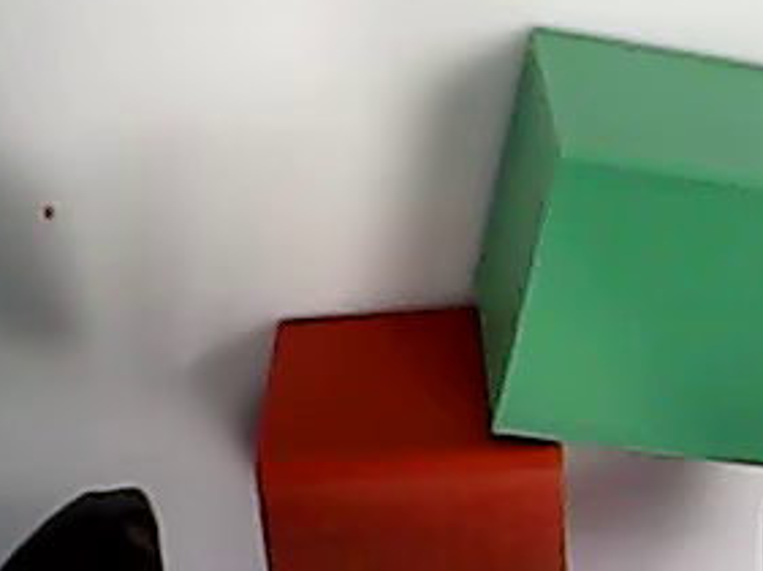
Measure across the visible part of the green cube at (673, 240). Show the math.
Real size ≈ 2.9 cm
Edges: (637, 448), (706, 57)
Apparent size = √((706 − 637)² + (448 − 57)²) = 397 px
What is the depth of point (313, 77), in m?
0.11
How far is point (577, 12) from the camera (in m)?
0.11
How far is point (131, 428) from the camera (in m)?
0.12
